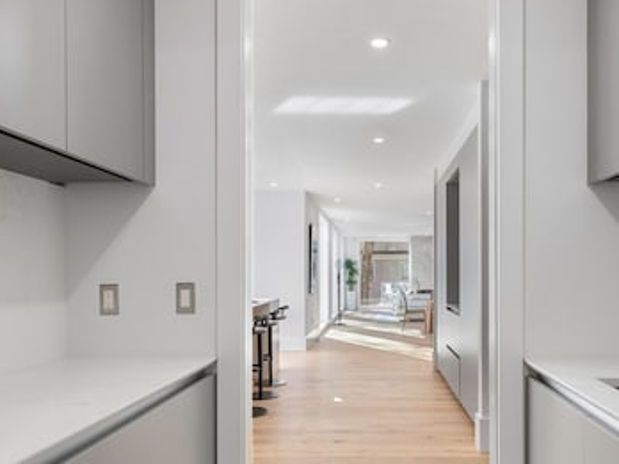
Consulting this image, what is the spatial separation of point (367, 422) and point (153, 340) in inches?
114

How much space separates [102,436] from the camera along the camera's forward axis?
4.32 feet

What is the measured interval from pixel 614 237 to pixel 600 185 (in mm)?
188

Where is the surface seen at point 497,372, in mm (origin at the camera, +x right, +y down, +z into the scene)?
(657, 492, 2097)

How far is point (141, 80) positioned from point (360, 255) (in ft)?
70.5

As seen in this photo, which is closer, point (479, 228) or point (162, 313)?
point (162, 313)

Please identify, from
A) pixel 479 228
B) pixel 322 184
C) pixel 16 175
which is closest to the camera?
pixel 16 175

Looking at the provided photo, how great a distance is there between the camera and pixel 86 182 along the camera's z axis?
7.36 feet

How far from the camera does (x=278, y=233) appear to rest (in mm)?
9549

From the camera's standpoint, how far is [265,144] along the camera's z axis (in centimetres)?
604

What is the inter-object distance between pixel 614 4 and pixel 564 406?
1216 millimetres

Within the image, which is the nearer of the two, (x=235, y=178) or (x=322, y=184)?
(x=235, y=178)

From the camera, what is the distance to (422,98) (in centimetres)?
440

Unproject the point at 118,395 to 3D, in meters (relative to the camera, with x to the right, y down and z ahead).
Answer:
(-0.45, 0.39, 1.52)

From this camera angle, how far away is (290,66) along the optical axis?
380cm

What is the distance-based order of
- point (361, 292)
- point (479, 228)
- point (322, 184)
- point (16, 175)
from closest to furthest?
point (16, 175) → point (479, 228) → point (322, 184) → point (361, 292)

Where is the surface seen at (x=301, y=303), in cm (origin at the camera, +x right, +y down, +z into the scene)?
(-10, 108, 938)

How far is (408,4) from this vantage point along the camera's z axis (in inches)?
113

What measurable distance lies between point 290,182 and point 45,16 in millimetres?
7000

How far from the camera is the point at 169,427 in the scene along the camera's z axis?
5.59 ft

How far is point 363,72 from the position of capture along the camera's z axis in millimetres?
3822

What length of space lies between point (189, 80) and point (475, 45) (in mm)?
1780
